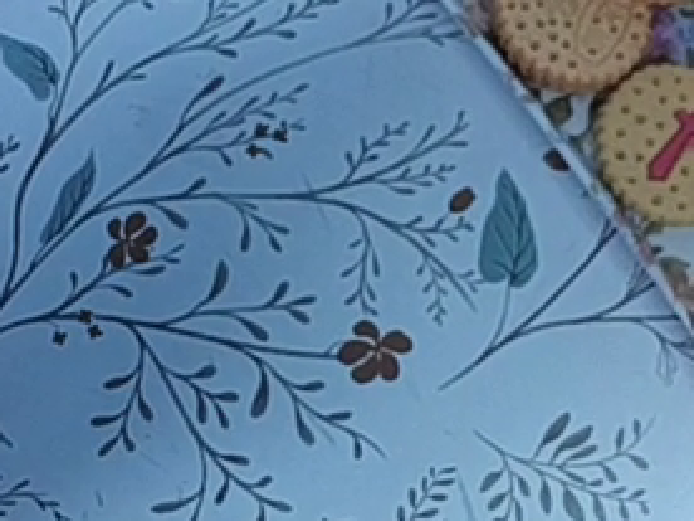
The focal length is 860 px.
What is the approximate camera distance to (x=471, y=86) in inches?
9.68

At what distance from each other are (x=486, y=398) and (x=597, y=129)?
0.083 meters

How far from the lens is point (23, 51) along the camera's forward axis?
0.248 m

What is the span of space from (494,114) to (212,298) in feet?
0.317

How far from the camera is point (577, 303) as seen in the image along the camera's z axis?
9.32 inches

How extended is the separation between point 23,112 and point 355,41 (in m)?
0.103

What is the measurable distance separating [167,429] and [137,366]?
0.020m

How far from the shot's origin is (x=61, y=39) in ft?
0.815

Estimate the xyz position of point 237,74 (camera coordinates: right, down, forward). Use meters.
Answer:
(-0.032, -0.055, 0.246)

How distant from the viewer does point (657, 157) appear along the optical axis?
0.233m

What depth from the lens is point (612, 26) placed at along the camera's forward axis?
0.234 metres

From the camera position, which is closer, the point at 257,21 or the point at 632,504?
the point at 632,504

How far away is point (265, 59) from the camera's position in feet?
0.811

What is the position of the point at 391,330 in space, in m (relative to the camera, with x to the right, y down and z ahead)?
(0.012, 0.019, 0.236)

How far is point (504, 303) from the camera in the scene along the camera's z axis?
237mm

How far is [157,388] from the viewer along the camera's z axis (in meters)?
0.233

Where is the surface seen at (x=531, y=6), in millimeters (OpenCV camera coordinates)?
(53, -73, 235)

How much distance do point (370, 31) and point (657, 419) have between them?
141mm
